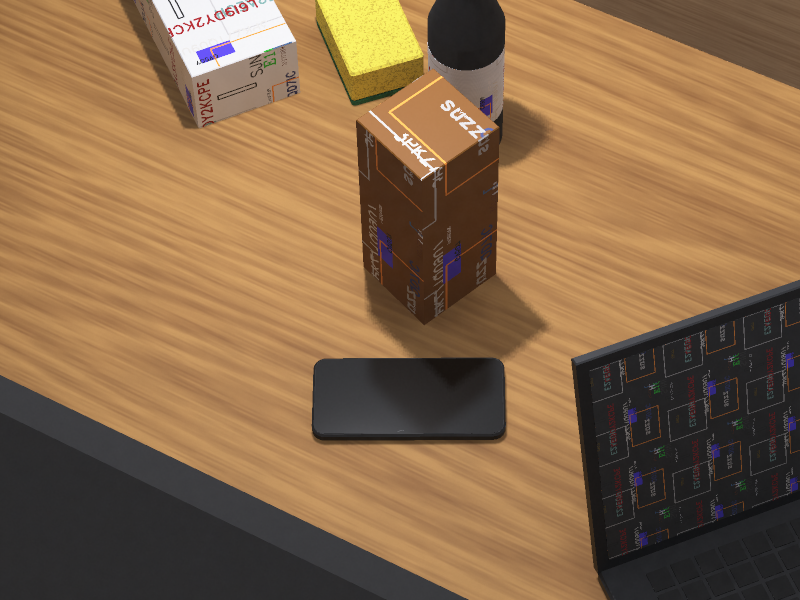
estimated 3D distance, the box at pixel (428,195) to the sponge at pixel (370,46) (feet) = 0.9
camera-to-pixel (439,162) distance (feet) = 5.7
depth to the phone at pixel (408,399) (feet) = 6.0
3D dist the phone at pixel (408,399) to pixel (483,279) (feet) = 0.4
true distance pixel (525,241) to pixel (752,454) (feet) = 1.0
pixel (439,162) to pixel (231,411) straight line (feet) = 0.9
